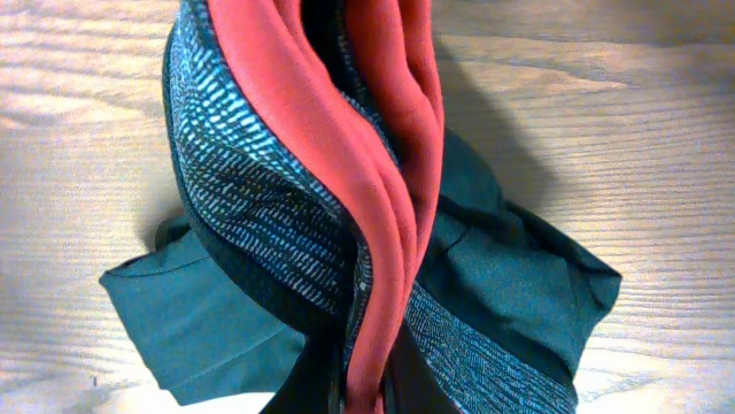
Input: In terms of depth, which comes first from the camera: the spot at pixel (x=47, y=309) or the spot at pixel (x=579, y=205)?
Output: Should be the spot at pixel (x=579, y=205).
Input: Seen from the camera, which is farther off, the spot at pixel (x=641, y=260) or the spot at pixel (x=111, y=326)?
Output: The spot at pixel (x=111, y=326) is more distant.
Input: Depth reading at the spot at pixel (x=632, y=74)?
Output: The depth is 20.6 cm.
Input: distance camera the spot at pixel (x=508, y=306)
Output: The camera is 21.4 cm from the spot at pixel (x=508, y=306).
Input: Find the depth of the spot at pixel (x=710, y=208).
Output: Roughly 21.3 cm.
